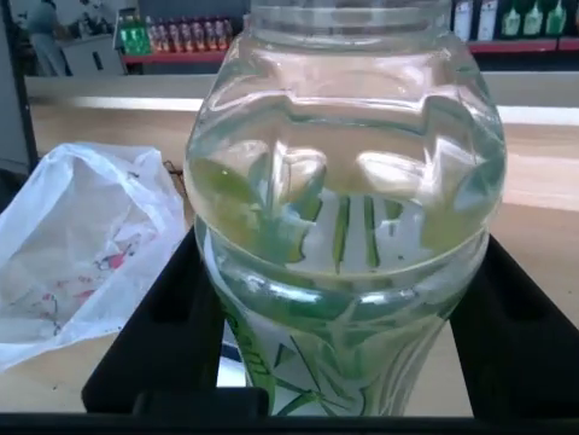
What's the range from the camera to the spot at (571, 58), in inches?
65.8 in.

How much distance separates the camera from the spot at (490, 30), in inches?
68.2 in.

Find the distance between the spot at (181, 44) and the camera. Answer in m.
2.143 m.

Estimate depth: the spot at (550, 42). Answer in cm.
158.4 cm.

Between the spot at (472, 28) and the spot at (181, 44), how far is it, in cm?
147.1 cm.

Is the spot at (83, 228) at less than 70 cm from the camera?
Yes.

